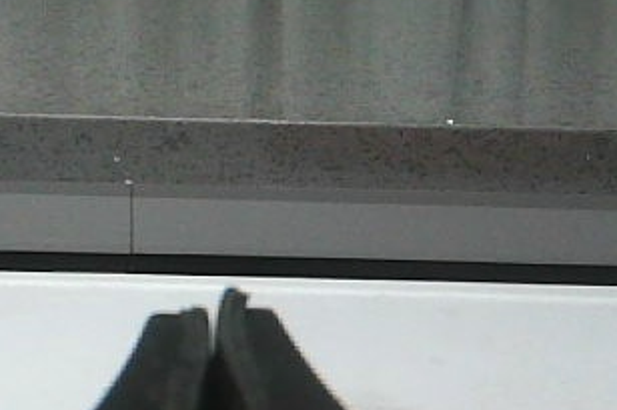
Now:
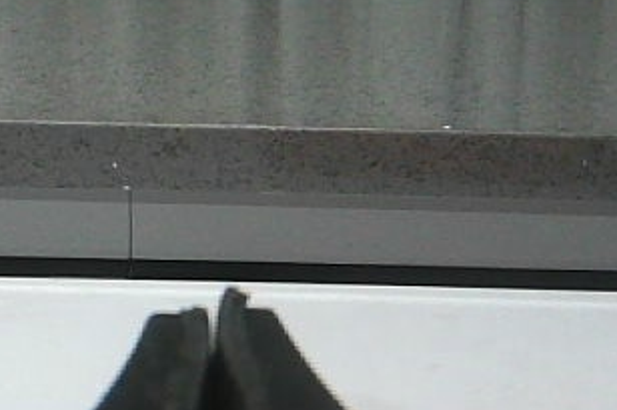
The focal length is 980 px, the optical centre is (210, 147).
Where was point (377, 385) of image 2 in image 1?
[379, 379]
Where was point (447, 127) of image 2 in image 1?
[450, 121]
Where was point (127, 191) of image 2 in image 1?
[128, 185]
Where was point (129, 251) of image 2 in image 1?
[130, 245]
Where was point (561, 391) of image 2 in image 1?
[565, 385]
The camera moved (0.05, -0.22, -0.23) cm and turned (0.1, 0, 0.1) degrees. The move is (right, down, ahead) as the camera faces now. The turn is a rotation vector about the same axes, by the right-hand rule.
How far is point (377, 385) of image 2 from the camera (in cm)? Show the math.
Match in image 1: (379, 379)
Lens distortion: small
With the camera's turn undone = (379, 379) rotated by (-0.1, 0, -0.1) degrees = (379, 381)
Shift in y = 381 - 385 = -4 px, too small to triangulate
Estimated depth ≈ 48.6 cm
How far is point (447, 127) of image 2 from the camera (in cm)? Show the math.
Match in image 1: (450, 121)
Lens distortion: small
With the camera's turn undone = (450, 121) rotated by (-0.1, 0, -0.1) degrees = (450, 122)
Shift in y = 122 - 127 = -5 px, too small to triangulate
Estimated depth ≈ 55.3 cm
